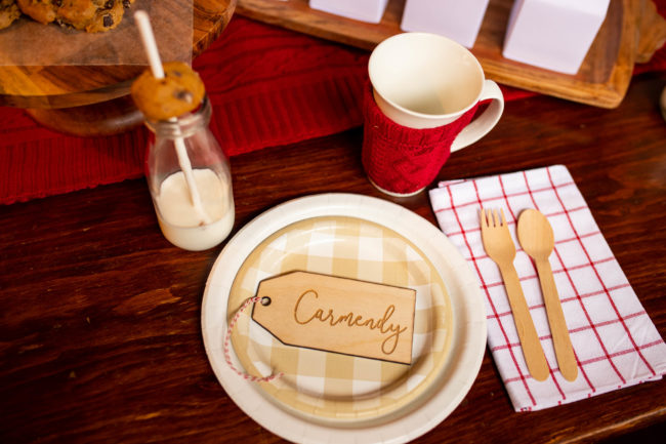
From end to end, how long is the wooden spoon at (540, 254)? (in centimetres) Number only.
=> 14.9
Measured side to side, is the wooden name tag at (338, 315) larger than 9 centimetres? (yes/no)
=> No
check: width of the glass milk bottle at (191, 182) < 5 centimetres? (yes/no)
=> No
